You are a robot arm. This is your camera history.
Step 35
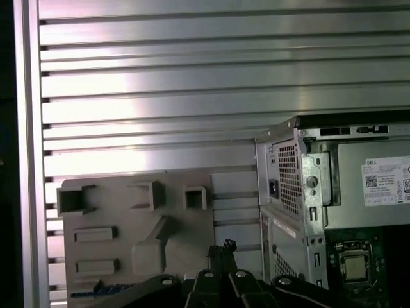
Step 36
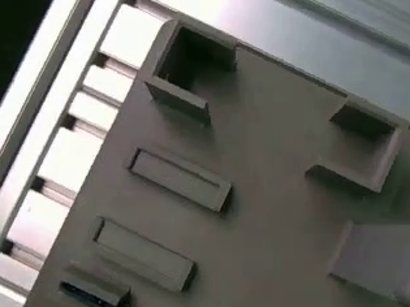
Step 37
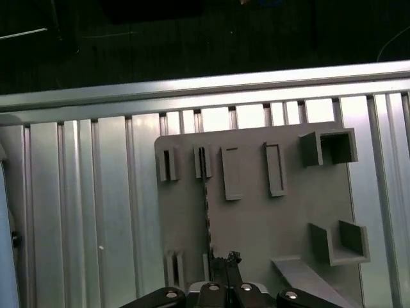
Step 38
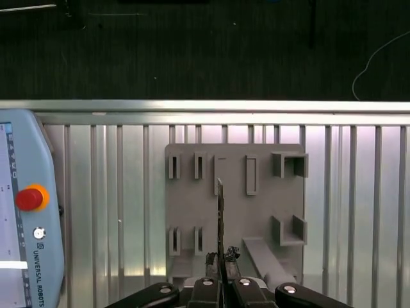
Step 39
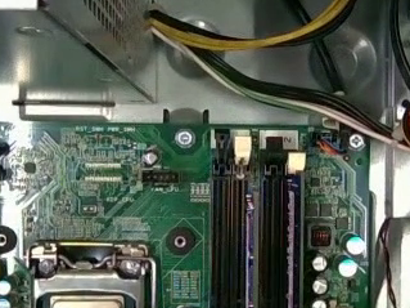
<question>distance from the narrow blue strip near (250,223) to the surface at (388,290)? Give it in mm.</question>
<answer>Approximately 69 millimetres</answer>
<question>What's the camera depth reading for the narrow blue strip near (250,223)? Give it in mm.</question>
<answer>Approximately 209 millimetres</answer>
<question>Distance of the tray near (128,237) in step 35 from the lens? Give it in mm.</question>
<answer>Approximately 366 millimetres</answer>
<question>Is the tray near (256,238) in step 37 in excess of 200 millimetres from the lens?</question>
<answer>Yes</answer>
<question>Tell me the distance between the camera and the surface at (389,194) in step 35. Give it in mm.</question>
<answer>Approximately 226 millimetres</answer>
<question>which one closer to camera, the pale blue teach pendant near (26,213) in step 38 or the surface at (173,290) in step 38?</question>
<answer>The surface at (173,290) in step 38</answer>
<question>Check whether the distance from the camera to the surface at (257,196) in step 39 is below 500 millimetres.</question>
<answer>Yes</answer>
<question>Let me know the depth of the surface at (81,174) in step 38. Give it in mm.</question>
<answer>Approximately 380 millimetres</answer>
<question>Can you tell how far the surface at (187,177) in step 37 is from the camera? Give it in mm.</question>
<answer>Approximately 277 millimetres</answer>
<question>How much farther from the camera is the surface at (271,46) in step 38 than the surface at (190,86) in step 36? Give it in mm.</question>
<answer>898 millimetres</answer>
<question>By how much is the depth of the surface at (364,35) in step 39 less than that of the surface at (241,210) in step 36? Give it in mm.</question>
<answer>56 millimetres</answer>
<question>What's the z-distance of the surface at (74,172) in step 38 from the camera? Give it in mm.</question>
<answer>Approximately 380 millimetres</answer>
